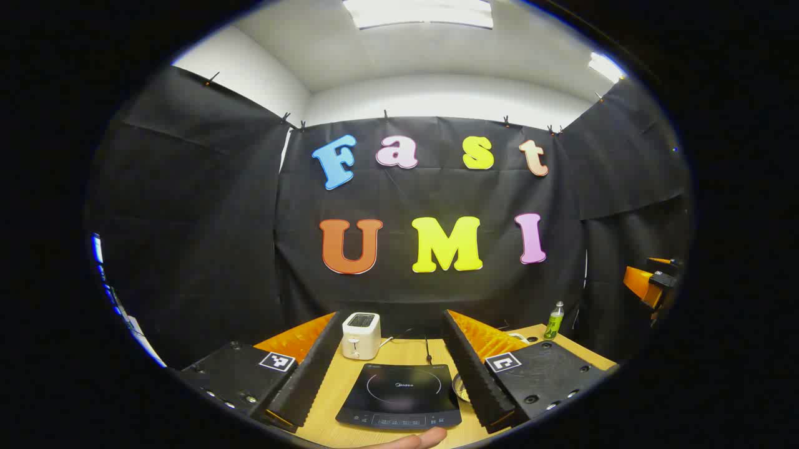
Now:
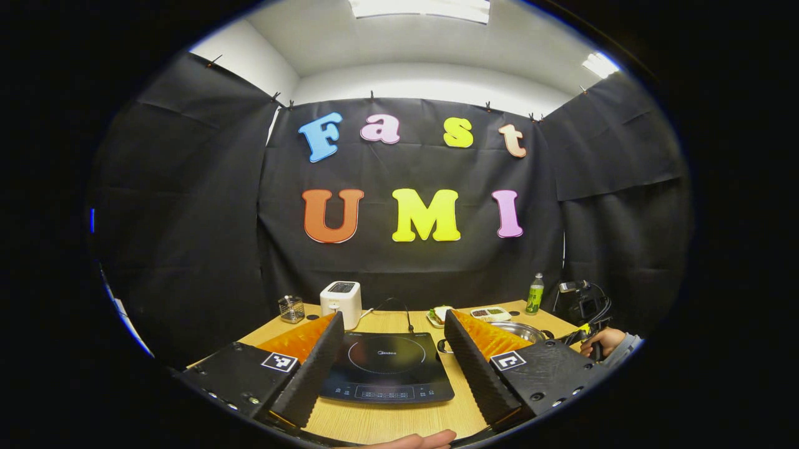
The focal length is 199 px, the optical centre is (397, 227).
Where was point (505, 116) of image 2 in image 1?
[525, 131]
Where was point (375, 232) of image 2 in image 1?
[395, 263]
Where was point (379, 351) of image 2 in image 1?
[397, 383]
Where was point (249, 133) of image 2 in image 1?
[260, 158]
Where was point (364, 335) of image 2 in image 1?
[383, 366]
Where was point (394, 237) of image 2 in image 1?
[415, 268]
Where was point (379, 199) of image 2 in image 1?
[398, 229]
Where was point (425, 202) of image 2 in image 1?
[446, 231]
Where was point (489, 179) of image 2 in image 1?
[511, 202]
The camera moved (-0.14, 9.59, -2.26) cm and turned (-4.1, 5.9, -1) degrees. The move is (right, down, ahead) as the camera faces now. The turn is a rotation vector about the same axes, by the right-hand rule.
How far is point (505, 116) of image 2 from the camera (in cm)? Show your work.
In image 1: (525, 131)
Lens distortion: too large to triangulate
Depth by eye ≈ 104.3 cm
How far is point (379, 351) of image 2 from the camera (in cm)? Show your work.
In image 1: (397, 383)
Lens distortion: too large to triangulate
Depth by eye ≈ 43.1 cm
